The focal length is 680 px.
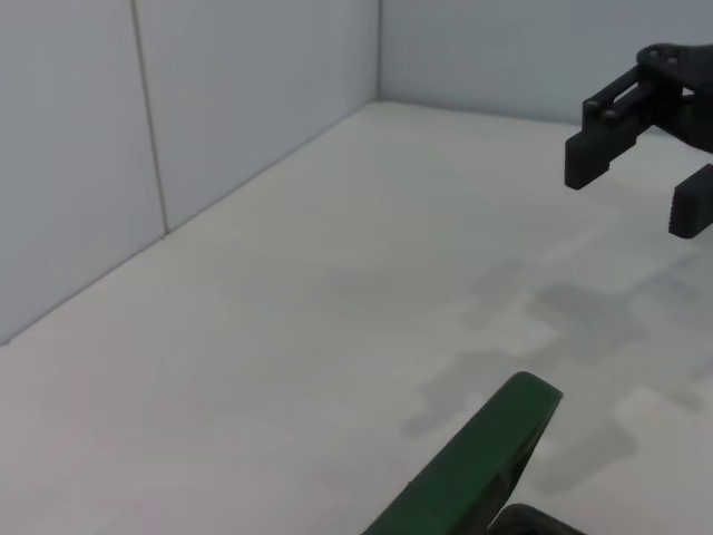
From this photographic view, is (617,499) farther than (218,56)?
No

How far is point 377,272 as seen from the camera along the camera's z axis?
0.44 metres

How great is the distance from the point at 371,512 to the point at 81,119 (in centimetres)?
26.4

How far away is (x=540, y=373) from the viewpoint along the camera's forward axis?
349 mm

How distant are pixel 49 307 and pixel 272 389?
153 millimetres

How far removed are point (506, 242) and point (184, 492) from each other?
11.13 inches

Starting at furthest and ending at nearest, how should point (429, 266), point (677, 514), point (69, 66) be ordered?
1. point (429, 266)
2. point (69, 66)
3. point (677, 514)

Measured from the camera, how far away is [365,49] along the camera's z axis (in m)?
0.72

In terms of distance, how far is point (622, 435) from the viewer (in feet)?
1.02

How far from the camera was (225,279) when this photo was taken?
0.43m

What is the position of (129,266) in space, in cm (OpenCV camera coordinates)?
(-14.4, -0.2, 44.7)

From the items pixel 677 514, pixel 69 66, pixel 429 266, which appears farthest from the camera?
pixel 429 266

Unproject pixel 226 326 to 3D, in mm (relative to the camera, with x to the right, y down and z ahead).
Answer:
(-70, 32, 390)

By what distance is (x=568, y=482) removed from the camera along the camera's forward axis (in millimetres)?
288

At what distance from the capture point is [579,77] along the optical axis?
69.5 centimetres

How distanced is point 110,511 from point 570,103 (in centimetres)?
60.7

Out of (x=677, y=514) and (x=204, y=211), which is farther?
(x=204, y=211)

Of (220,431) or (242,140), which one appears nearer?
(220,431)

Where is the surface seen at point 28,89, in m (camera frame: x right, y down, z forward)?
(-0.161, -0.091, 0.344)

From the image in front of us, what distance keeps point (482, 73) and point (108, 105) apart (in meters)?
0.45

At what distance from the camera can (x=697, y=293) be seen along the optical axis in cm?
41.6

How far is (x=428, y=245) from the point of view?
472 mm

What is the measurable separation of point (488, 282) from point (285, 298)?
0.13m
